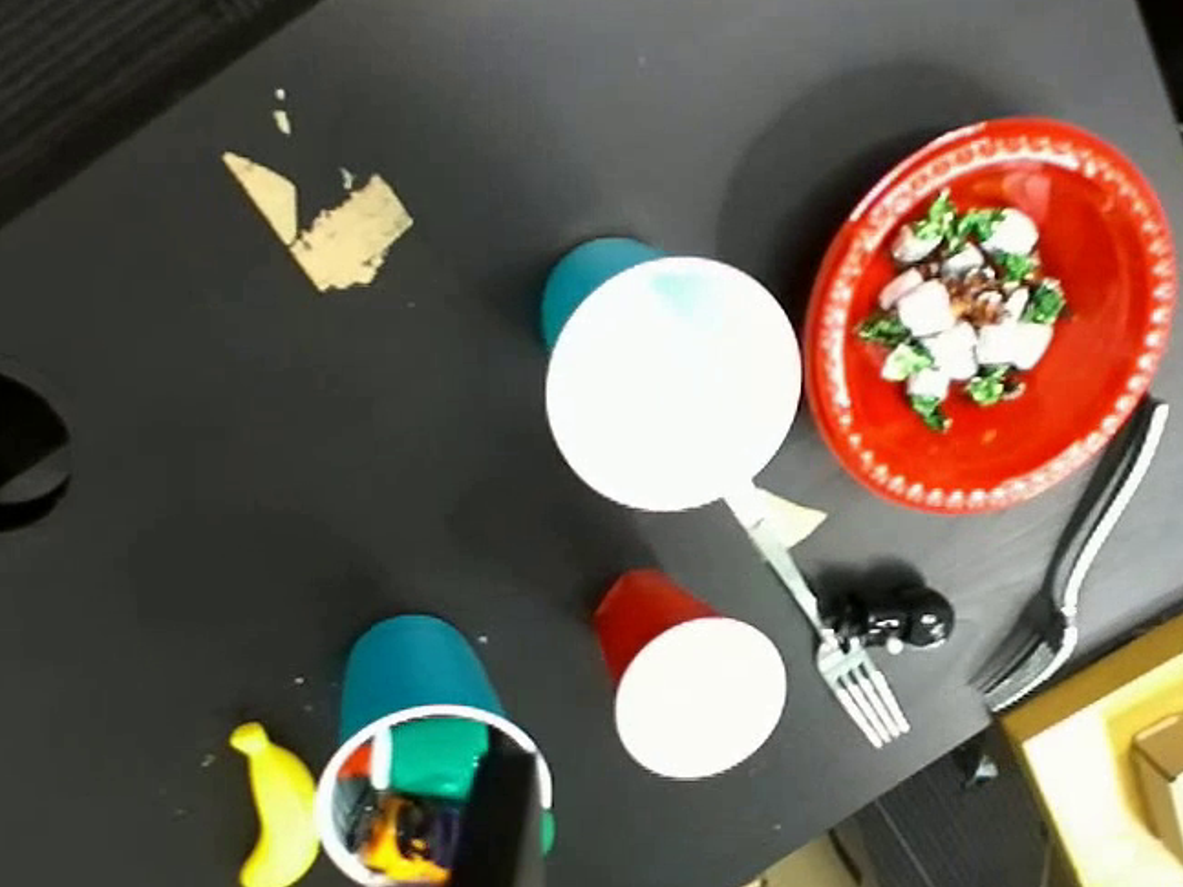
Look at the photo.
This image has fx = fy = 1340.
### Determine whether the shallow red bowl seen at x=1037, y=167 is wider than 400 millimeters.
No

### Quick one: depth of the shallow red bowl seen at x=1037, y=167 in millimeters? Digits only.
580

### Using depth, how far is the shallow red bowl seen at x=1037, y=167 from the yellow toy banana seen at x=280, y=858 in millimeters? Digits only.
488

